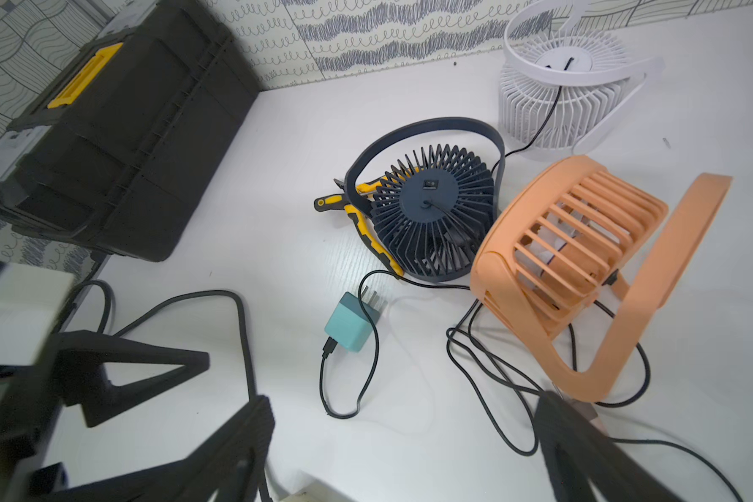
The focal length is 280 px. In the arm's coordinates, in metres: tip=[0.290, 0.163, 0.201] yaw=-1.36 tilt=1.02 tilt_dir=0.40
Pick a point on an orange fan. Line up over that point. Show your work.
Orange fan: pixel (570, 231)
Going straight down, the gripper lands at: (465, 422)
Offset right in the image ≈ 0.087 m
Offset up in the image ≈ 0.094 m
Image right, in the arm's axes = (cos(yaw), sin(yaw)) = (cos(-1.36), sin(-1.36)) = (0.209, -0.978)
Image up, in the arm's axes = (-sin(yaw), cos(yaw)) = (0.978, 0.209)
Move = offset right · image right + offset up · image up = 0.087 · (0.209, -0.978) + 0.094 · (0.978, 0.209) = (0.110, -0.065) m
Goal = tip + move = (0.290, 0.163) + (0.110, -0.065) = (0.400, 0.098) m
Length of the move = √(0.110² + (-0.065)²) = 0.128 m
Lined up to begin with (within 0.02 m)? 0.128 ≥ 0.02, so no
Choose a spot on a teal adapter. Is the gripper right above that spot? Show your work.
Teal adapter: pixel (347, 328)
Going straight down, the gripper lands at: (465, 422)
Offset right in the image ≈ -0.107 m
Offset up in the image ≈ 0.076 m
Image right, in the arm's axes = (cos(yaw), sin(yaw)) = (cos(-1.36), sin(-1.36)) = (0.209, -0.978)
Image up, in the arm's axes = (-sin(yaw), cos(yaw)) = (0.978, 0.209)
Move = offset right · image right + offset up · image up = -0.107 · (0.209, -0.978) + 0.076 · (0.978, 0.209) = (0.052, 0.121) m
Goal = tip + move = (0.290, 0.163) + (0.052, 0.121) = (0.342, 0.284) m
Length of the move = √(0.052² + 0.121²) = 0.132 m
Lined up (within 0.02 m)? 0.132 ≥ 0.02, so no
